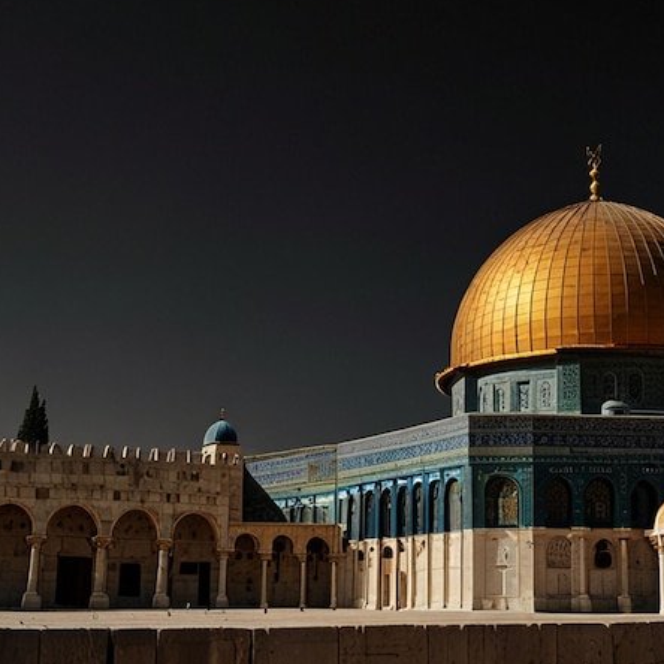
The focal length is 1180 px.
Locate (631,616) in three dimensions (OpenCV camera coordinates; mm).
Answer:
(7031, 6679, 27345)

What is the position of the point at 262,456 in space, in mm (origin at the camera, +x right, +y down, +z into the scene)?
(-2623, 4713, 44535)

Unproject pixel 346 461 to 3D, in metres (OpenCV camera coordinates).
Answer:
(0.48, 4.33, 39.47)

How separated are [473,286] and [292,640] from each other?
31789 millimetres

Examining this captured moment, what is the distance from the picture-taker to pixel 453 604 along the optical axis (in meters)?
32.7

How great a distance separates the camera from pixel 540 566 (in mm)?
32065

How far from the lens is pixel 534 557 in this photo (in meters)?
32.0

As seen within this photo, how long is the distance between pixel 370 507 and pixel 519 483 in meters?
6.78

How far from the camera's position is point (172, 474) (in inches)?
1411

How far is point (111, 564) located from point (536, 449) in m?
13.1

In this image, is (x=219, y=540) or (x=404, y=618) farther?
(x=219, y=540)

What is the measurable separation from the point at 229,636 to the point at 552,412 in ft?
91.2

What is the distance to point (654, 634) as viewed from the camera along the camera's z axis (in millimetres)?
10288

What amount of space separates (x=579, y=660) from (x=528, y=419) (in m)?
23.3

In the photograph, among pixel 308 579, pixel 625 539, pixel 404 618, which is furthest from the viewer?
pixel 308 579

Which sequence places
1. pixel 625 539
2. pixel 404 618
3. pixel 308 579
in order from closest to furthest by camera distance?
pixel 404 618, pixel 625 539, pixel 308 579

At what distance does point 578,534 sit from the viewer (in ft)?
106

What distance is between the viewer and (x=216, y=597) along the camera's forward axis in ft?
119

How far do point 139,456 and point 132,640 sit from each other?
26.7 metres

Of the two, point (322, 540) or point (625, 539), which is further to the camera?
point (322, 540)

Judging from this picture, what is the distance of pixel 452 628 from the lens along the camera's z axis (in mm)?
9840

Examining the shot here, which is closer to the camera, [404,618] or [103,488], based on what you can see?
[404,618]

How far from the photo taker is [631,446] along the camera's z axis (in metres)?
33.0
